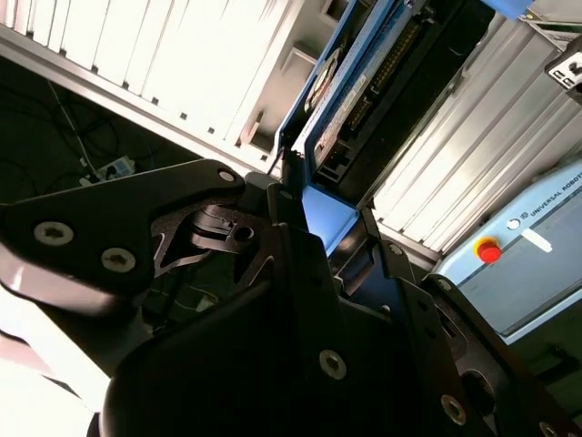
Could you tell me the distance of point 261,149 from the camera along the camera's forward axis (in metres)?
0.481

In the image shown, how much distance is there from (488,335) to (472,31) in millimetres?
92

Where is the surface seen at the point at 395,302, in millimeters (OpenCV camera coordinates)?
(29, 23, 97)

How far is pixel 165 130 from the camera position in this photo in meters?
0.478

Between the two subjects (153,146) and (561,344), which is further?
(561,344)

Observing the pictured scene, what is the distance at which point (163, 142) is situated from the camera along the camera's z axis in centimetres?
133.4

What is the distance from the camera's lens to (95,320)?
6.6 cm

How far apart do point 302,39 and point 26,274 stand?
16.53 inches

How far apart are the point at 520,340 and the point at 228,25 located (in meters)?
2.088

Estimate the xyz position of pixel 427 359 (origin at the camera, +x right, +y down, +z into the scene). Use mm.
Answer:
(31, 32, 80)

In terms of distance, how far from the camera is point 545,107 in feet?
1.491

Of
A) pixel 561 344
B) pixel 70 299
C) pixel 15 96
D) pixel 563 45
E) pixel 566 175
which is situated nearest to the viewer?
pixel 70 299

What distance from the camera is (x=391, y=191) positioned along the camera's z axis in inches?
20.42

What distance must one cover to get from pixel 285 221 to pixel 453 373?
56 millimetres

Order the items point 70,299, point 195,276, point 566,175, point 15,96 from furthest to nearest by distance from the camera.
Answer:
point 195,276, point 15,96, point 566,175, point 70,299

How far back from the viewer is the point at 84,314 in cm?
6.5

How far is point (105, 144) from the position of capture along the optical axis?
133.4cm

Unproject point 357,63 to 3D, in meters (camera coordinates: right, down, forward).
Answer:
(0.026, -0.058, 0.136)

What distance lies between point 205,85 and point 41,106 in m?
1.158

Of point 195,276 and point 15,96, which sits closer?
point 15,96

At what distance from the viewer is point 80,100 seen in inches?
49.48

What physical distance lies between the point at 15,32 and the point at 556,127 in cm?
68.3

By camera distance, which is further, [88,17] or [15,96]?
[15,96]
